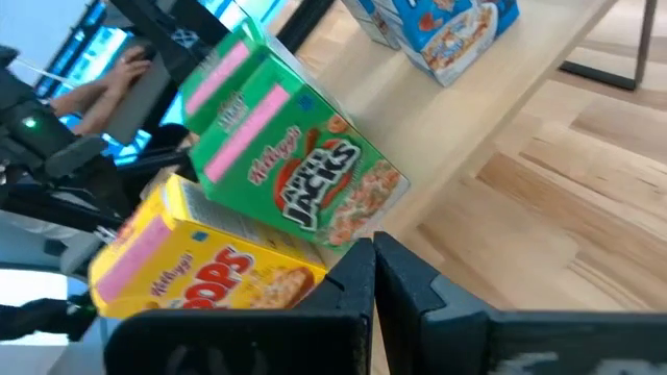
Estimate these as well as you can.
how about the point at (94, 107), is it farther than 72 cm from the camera Yes
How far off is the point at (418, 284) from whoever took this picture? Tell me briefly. Depth: 6.9 cm.
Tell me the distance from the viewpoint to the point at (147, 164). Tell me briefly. It's 68.0 cm away.
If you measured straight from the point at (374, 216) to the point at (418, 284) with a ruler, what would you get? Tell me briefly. Straight line: 16.9 cm.
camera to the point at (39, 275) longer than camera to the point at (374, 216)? Yes
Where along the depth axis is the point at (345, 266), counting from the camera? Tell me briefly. About 7.9 cm from the camera.
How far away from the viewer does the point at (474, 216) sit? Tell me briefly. Looks like 35.7 cm.
